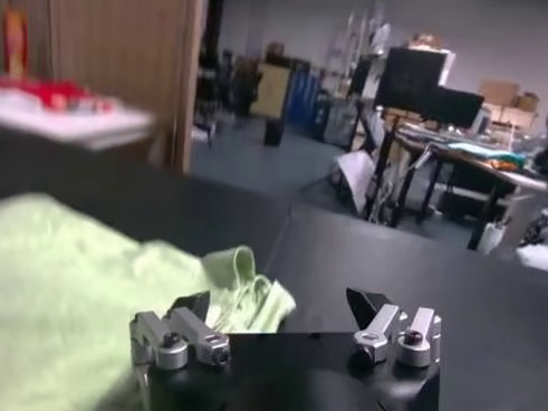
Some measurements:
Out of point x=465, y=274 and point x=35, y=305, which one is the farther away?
point x=465, y=274

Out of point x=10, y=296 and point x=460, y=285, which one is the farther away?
point x=460, y=285

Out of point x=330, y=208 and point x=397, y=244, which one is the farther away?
point x=330, y=208

